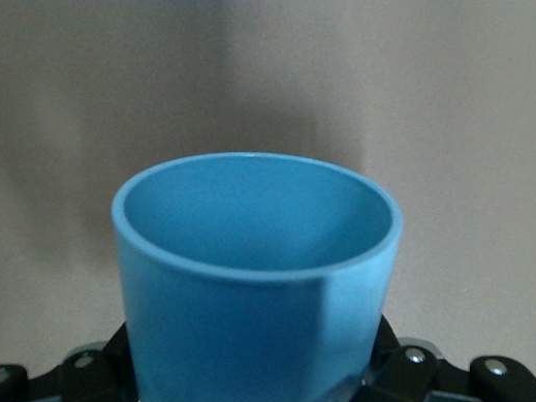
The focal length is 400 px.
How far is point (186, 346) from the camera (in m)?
0.089
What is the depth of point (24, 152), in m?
0.157
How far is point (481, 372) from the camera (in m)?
0.100
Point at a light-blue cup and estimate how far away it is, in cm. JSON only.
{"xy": [256, 257], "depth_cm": 14.9}
